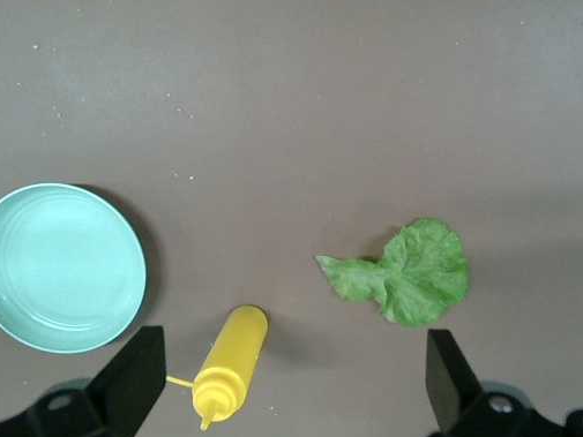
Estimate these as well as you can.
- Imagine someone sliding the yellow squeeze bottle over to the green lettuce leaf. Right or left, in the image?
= right
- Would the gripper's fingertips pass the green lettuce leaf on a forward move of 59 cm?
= Yep.
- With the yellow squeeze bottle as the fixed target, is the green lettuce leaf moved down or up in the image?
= down
